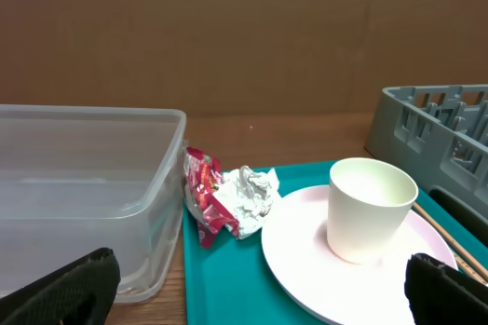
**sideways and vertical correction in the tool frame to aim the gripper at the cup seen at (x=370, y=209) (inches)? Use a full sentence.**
To center the cup seen at (x=370, y=209) on the tool axis, the gripper moves 3.4 inches right and 2.9 inches down.

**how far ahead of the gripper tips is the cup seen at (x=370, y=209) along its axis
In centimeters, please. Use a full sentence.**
Measured along the approach axis, the fingertips are short of the cup seen at (x=370, y=209) by 13.2 centimeters.

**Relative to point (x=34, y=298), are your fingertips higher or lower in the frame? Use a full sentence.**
The fingertips are higher in the frame.

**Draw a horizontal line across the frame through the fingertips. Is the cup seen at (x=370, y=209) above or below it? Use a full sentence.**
The cup seen at (x=370, y=209) appears above the fingertips in the frame.

